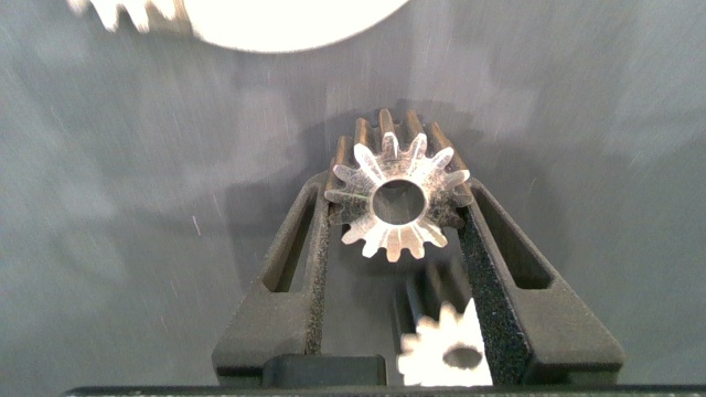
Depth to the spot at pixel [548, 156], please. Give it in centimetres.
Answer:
~14 centimeters
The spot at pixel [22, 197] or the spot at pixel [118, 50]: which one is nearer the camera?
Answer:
The spot at pixel [118, 50]
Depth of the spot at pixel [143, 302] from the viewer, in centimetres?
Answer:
~16 centimeters
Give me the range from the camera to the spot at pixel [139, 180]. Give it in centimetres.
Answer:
~14 centimeters
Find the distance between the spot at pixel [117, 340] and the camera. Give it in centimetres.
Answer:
~17 centimeters
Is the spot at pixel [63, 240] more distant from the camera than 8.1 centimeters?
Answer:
Yes
